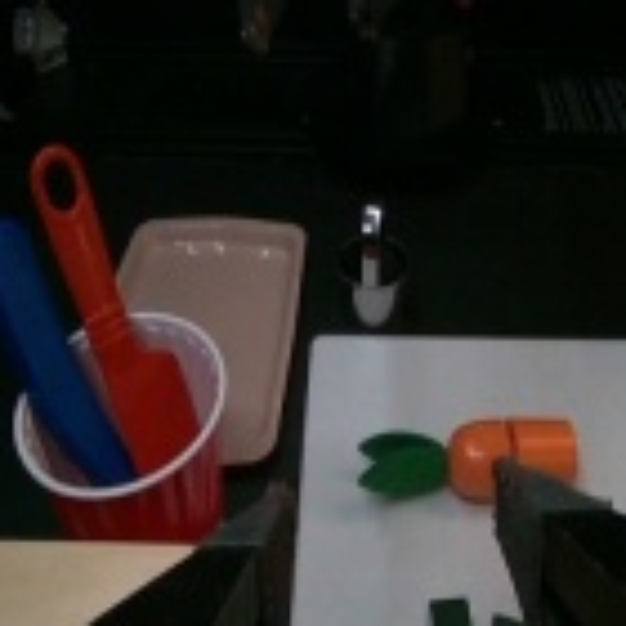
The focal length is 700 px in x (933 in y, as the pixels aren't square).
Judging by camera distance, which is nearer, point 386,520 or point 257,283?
point 386,520

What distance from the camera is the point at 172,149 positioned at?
2.327ft

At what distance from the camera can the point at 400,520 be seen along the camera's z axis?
0.42m

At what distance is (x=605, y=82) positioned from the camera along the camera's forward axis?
80.1cm

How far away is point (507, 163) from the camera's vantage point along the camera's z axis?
683 mm

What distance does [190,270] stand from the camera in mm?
589

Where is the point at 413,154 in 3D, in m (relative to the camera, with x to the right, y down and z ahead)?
(0.094, -0.111, 0.660)

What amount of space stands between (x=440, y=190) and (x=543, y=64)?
0.867 ft

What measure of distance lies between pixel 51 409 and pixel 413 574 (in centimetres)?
20.4

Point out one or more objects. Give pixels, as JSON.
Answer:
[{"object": "carrot", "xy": [511, 458]}]

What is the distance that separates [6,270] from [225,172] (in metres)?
0.36

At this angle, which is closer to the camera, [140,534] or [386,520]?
[140,534]

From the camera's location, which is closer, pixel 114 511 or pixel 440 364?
pixel 114 511

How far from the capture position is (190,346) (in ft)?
1.22

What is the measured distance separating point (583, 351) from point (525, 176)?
7.72 inches

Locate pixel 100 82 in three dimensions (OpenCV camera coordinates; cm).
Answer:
(-22.8, -18.5, 80.1)

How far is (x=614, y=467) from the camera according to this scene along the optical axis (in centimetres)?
43.8

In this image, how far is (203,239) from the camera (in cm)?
61.1
